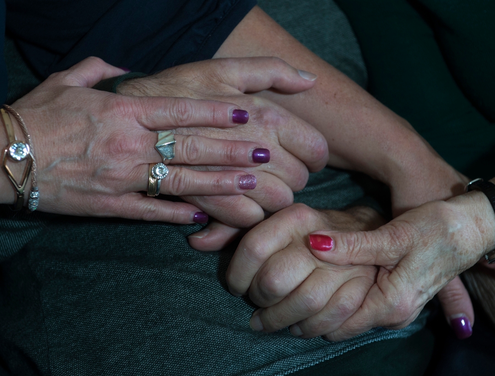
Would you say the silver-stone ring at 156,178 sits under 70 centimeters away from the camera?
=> yep
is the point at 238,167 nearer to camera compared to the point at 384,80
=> yep
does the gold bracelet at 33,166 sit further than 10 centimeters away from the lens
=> yep
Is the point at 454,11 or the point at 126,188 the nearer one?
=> the point at 126,188
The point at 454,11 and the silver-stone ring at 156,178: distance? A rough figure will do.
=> roughly 25 centimeters
